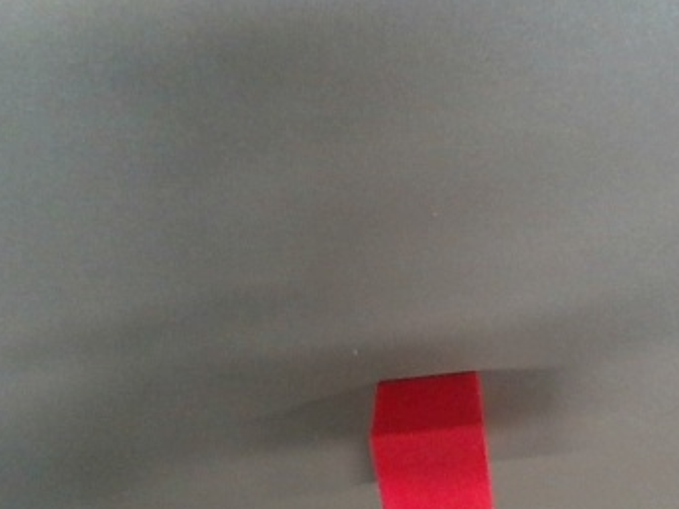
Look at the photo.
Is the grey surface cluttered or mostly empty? Mostly empty
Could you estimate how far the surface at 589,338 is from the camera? Looks like 24.5cm.
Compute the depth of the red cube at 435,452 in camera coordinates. Estimated at 22.8cm.
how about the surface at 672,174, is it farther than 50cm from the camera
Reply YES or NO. NO
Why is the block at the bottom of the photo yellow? The block at the bottom of the photo is red, not yellow.
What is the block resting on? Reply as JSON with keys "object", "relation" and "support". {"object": "block", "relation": "on", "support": "grey surface"}
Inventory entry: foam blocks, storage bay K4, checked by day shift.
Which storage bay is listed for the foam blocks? The foam blocks are listed in storage bay K4.
